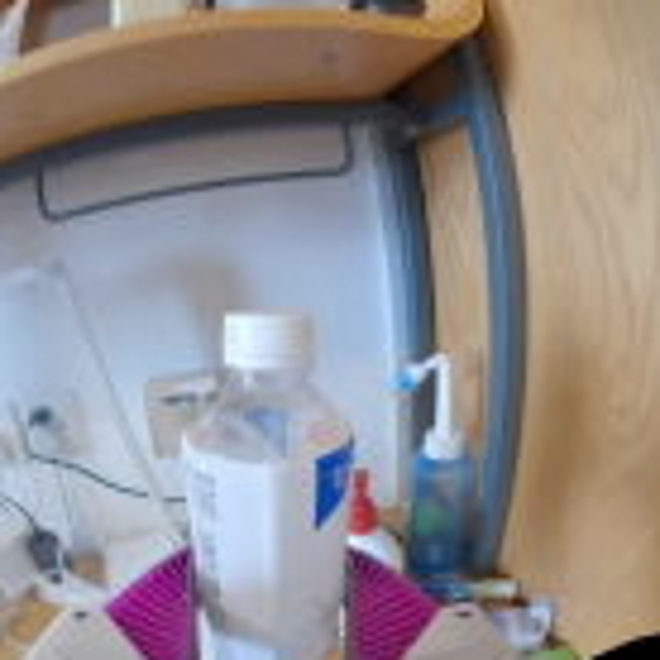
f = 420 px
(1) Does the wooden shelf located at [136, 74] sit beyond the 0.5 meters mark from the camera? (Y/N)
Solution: N.
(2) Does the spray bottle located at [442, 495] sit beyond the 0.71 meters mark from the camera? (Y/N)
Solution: N.
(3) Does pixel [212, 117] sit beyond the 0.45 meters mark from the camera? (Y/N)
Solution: N.
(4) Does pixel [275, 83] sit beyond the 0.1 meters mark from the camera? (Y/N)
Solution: Y.
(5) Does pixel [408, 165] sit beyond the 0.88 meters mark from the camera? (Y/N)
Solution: N.
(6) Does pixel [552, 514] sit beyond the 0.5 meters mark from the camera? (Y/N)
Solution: N.
